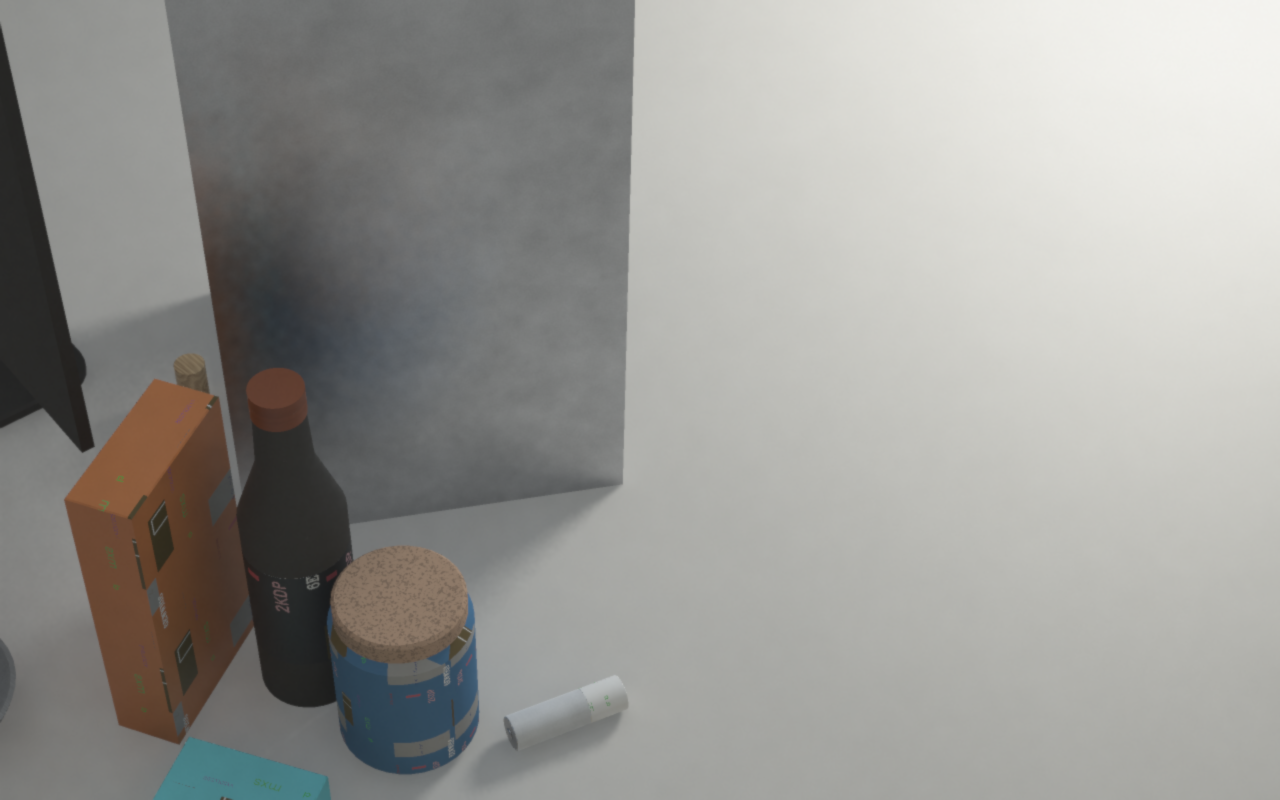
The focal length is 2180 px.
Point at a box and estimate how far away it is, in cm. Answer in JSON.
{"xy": [163, 558], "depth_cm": 115.5}
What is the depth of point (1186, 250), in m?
1.57
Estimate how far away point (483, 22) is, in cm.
112.1
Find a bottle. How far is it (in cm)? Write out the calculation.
Location: (291, 542)
Edges: (241, 545), (349, 529)
Span in the image = √((349 − 241)² + (545 − 529)²) = 109 px
True span ≈ 5.9 cm
Distance = focal length × true span / span in the image = 2180 × 5.9 / 109 = 118.0 cm
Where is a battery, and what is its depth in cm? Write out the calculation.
Location: (566, 712)
Edges: (507, 735), (625, 690)
Span in the image = √((625 − 507)² + (735 − 690)²) = 126 px
True span ≈ 7.3 cm
Distance = focal length × true span / span in the image = 2180 × 7.3 / 126 = 126.3 cm
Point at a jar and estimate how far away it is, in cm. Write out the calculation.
Location: (404, 659)
Edges: (397, 546), (408, 773)
Span in the image = √((408 − 397)² + (773 − 546)²) = 227 px
True span ≈ 13.1 cm
Distance = focal length × true span / span in the image = 2180 × 13.1 / 227 = 125.8 cm
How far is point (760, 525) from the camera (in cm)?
137.1
